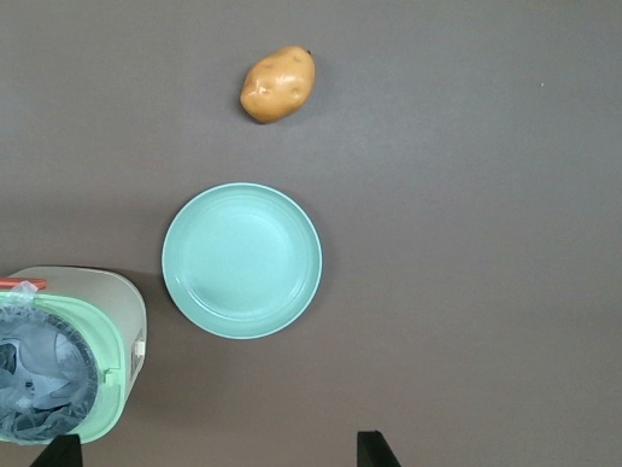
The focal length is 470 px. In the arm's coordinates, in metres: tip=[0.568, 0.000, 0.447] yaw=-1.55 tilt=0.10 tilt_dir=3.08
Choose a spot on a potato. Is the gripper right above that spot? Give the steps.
Potato: pixel (279, 83)
Where the gripper would land: (249, 231)
Gap right in the image ~ 0.037 m
Gap up in the image ~ 0.170 m
Image right, in the arm's axes = (cos(yaw), sin(yaw)) = (cos(-1.55), sin(-1.55)) = (0.021, -1.000)
Image up, in the arm's axes = (-sin(yaw), cos(yaw)) = (1.000, 0.021)
Move = gap right * image right + gap up * image up = 0.037 * (0.021, -1.000) + 0.170 * (1.000, 0.021) = (0.171, -0.033) m
Target = tip + move = (0.568, 0.000) + (0.171, -0.033) = (0.739, -0.033) m
Distance to move = sqrt(0.171**2 + (-0.033)**2) = 0.174 m
Lined up (within 0.02 m)? 0.174 >= 0.02, so no
